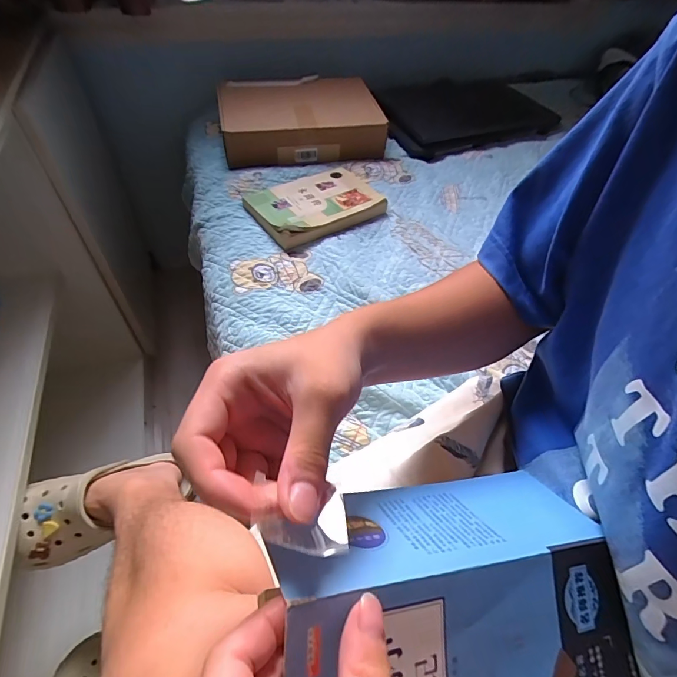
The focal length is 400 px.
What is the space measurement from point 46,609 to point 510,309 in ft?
2.75

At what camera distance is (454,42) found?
3.750 ft

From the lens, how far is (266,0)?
1.03 meters

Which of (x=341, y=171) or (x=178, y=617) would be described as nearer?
(x=178, y=617)

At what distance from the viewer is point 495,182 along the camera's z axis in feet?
2.93

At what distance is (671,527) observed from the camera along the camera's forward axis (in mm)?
203

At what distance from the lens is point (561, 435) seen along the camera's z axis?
0.32m

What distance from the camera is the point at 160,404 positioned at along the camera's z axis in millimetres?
1062

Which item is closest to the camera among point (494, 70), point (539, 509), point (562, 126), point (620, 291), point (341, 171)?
point (620, 291)

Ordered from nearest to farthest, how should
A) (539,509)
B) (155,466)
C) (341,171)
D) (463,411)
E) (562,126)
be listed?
(539,509) → (463,411) → (155,466) → (341,171) → (562,126)

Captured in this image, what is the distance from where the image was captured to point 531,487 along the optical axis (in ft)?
1.01

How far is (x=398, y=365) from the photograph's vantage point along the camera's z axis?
27.7cm

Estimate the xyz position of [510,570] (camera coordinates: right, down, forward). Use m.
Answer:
(0.094, 0.127, 0.216)

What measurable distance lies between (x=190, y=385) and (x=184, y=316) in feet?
0.65

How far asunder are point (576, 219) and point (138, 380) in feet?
3.39

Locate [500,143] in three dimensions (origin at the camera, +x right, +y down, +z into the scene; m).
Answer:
(0.412, -0.495, 1.006)

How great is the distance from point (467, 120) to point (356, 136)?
49.8 centimetres

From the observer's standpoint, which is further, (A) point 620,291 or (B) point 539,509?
(B) point 539,509

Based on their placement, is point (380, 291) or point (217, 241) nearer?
point (380, 291)

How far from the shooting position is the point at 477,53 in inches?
46.07

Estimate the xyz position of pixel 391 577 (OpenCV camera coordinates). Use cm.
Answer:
(2.5, 11.5, 19.0)

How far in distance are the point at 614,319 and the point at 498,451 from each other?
0.15 meters

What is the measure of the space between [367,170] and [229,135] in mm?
300
